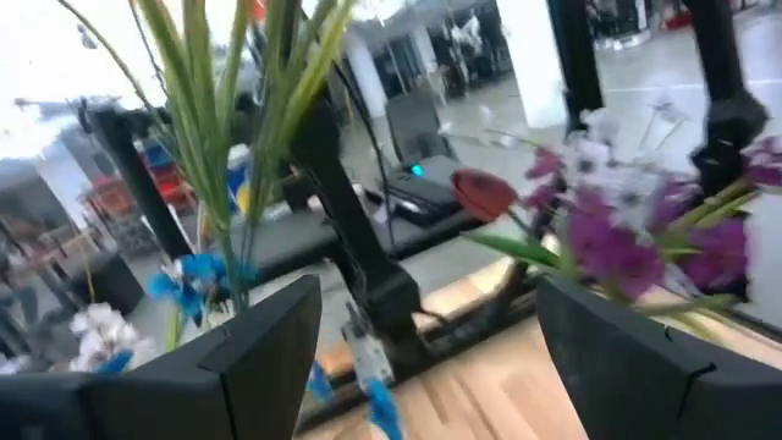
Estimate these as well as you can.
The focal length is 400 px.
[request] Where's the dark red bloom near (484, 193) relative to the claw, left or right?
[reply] right
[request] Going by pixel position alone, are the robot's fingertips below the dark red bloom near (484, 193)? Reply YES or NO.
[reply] YES
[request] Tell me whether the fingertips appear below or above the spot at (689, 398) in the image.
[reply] above
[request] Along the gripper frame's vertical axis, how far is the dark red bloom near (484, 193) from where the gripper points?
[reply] 2.2 centimetres down
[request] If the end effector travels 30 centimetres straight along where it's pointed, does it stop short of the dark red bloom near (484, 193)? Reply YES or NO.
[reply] NO
